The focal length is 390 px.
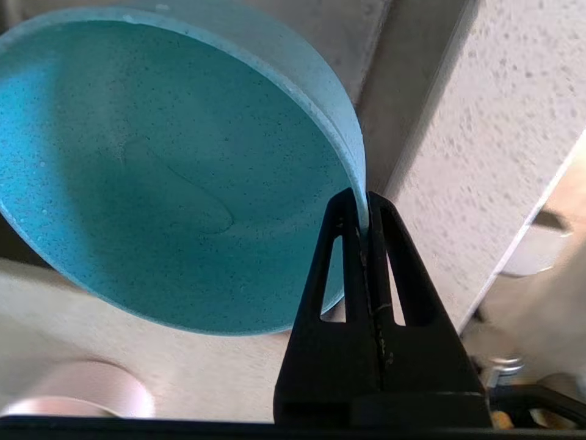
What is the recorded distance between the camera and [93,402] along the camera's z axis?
32.6 cm

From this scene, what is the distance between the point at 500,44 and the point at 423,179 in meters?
0.093

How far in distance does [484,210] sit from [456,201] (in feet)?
0.074

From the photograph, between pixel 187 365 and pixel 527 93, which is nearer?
pixel 527 93

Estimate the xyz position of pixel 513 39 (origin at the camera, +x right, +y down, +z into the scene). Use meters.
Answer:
(0.130, -0.107, 0.224)

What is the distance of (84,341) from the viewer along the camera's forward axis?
35.3 cm

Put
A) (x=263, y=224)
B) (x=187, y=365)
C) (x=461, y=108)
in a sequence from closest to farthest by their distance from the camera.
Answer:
(x=263, y=224) < (x=461, y=108) < (x=187, y=365)

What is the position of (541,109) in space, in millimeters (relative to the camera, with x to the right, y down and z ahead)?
(158, -70, 239)

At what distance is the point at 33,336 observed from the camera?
0.352m

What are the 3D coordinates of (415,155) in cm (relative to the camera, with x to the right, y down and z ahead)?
(8.3, -4.3, 26.0)

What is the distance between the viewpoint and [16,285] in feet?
1.090

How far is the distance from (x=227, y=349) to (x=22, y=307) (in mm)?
170

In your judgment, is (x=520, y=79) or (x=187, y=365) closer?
(x=520, y=79)

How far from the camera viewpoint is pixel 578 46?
222mm

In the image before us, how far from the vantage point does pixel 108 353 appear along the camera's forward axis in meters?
0.358

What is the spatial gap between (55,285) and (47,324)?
0.041 m

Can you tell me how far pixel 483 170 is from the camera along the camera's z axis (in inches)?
10.23

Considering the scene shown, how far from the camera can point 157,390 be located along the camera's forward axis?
37.5 cm

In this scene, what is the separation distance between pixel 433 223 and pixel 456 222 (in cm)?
1.6

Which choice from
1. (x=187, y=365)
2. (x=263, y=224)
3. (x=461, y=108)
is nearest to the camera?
(x=263, y=224)

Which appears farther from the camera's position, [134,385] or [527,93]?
[134,385]

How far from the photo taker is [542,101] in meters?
0.237

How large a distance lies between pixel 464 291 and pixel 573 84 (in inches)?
6.38
